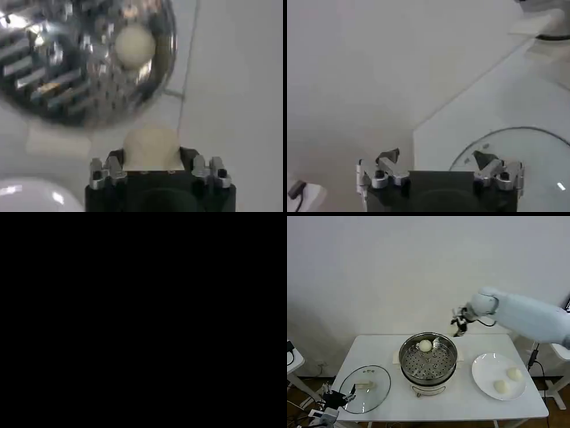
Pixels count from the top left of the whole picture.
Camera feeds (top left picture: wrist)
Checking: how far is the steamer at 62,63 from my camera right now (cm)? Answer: About 29.7 centimeters
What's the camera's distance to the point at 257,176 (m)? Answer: About 0.690 meters
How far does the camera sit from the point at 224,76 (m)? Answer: About 0.655 meters
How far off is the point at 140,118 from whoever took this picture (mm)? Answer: About 512 millimeters
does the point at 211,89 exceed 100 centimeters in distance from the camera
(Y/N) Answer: N
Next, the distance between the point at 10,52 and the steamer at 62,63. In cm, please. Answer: About 6.9 centimeters
